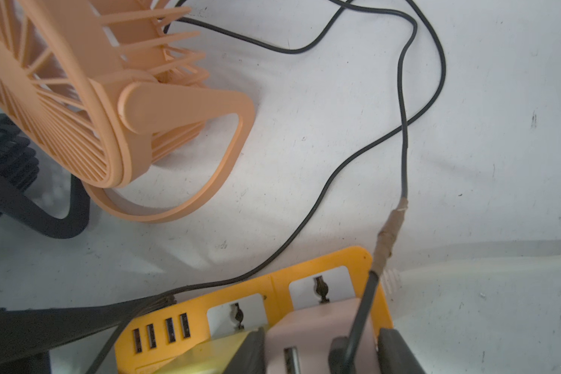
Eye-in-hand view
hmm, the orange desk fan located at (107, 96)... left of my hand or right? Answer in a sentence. The orange desk fan located at (107, 96) lies to the gripper's left.
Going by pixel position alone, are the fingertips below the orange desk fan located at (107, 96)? Yes.
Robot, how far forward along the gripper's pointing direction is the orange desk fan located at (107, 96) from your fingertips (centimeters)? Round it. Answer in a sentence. Along where the gripper points, the separation between its tips and the orange desk fan located at (107, 96) is 4 centimeters.
